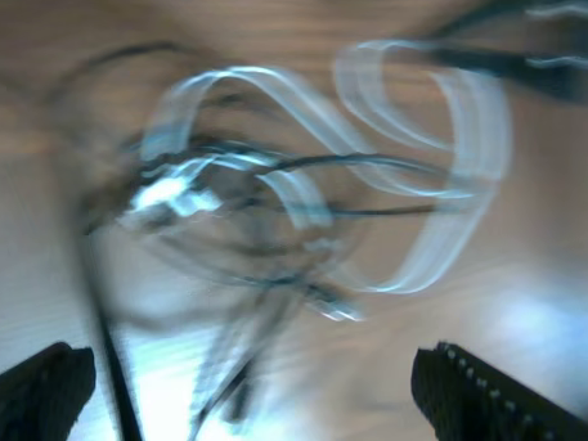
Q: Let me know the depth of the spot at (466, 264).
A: 39.0 centimeters.
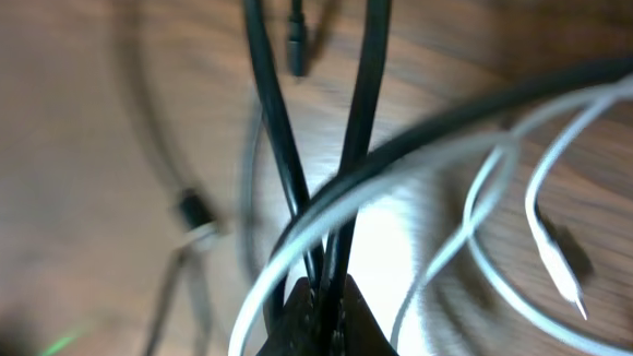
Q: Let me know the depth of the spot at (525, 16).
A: 11.5 centimeters.
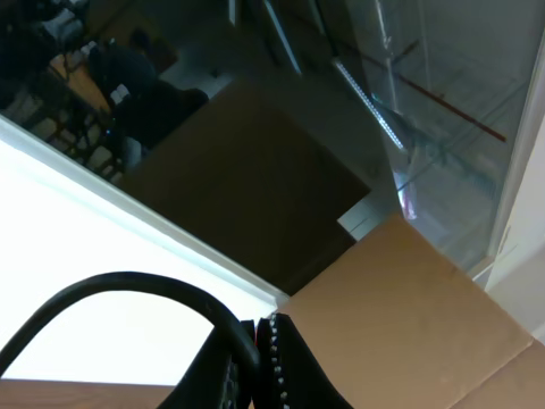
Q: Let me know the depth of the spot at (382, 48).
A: 86.9 centimeters.
